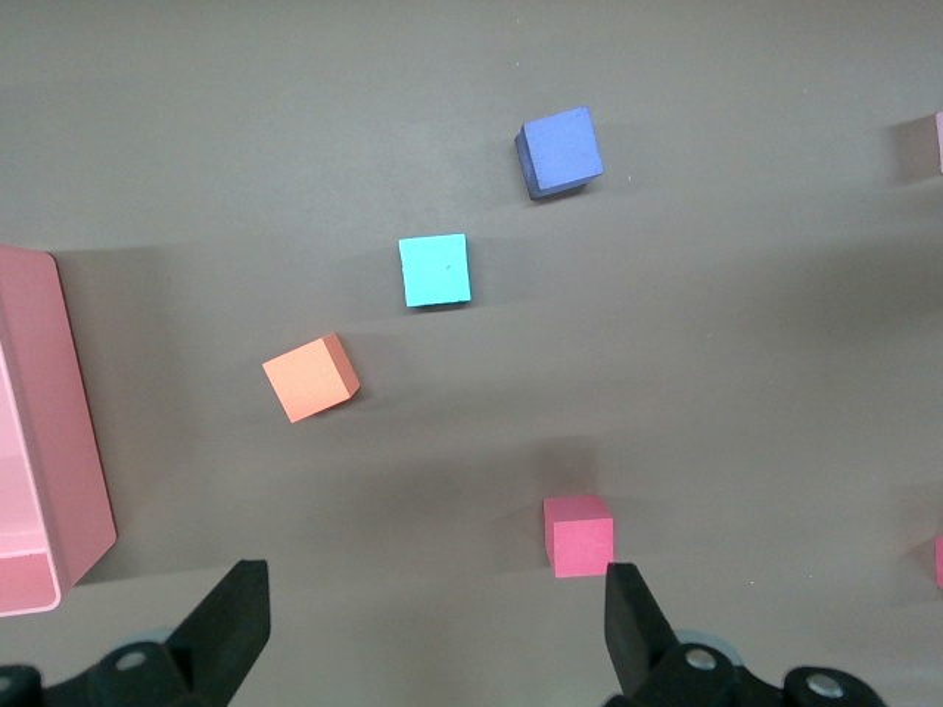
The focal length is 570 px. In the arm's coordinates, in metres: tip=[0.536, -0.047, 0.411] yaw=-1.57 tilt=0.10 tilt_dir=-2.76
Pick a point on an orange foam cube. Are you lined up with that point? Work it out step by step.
Orange foam cube: pixel (313, 376)
Spot straight below the gripper: (450, 348)
Offset right in the image ≈ -0.123 m
Offset up in the image ≈ -0.012 m
Image right, in the arm's axes = (cos(yaw), sin(yaw)) = (cos(-1.57), sin(-1.57)) = (0.001, -1.000)
Image up, in the arm's axes = (-sin(yaw), cos(yaw)) = (1.000, 0.001)
Move = offset right · image right + offset up · image up = -0.123 · (0.001, -1.000) + (-0.012) · (1.000, 0.001) = (-0.012, 0.123) m
Goal = tip + move = (0.536, -0.047) + (-0.012, 0.123) = (0.524, 0.076) m
Distance to move = √((-0.012)² + 0.123²) = 0.124 m
Lined up (within 0.02 m)? 0.124 ≥ 0.02, so no
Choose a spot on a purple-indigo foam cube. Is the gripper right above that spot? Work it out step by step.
Purple-indigo foam cube: pixel (557, 150)
Spot straight below the gripper: (450, 348)
Offset right in the image ≈ 0.097 m
Offset up in the image ≈ 0.180 m
Image right, in the arm's axes = (cos(yaw), sin(yaw)) = (cos(-1.57), sin(-1.57)) = (0.001, -1.000)
Image up, in the arm's axes = (-sin(yaw), cos(yaw)) = (1.000, 0.001)
Move = offset right · image right + offset up · image up = 0.097 · (0.001, -1.000) + 0.180 · (1.000, 0.001) = (0.180, -0.097) m
Goal = tip + move = (0.536, -0.047) + (0.180, -0.097) = (0.716, -0.144) m
Distance to move = √(0.180² + (-0.097)²) = 0.204 m
Lined up (within 0.02 m)? 0.204 ≥ 0.02, so no
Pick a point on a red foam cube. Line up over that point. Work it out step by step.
Red foam cube: pixel (578, 522)
Spot straight below the gripper: (450, 348)
Offset right in the image ≈ 0.118 m
Offset up in the image ≈ -0.161 m
Image right, in the arm's axes = (cos(yaw), sin(yaw)) = (cos(-1.57), sin(-1.57)) = (0.001, -1.000)
Image up, in the arm's axes = (-sin(yaw), cos(yaw)) = (1.000, 0.001)
Move = offset right · image right + offset up · image up = 0.118 · (0.001, -1.000) + (-0.161) · (1.000, 0.001) = (-0.161, -0.118) m
Goal = tip + move = (0.536, -0.047) + (-0.161, -0.118) = (0.375, -0.165) m
Distance to move = √((-0.161)² + (-0.118)²) = 0.200 m
Lined up already (within 0.02 m)? 0.200 ≥ 0.02, so no
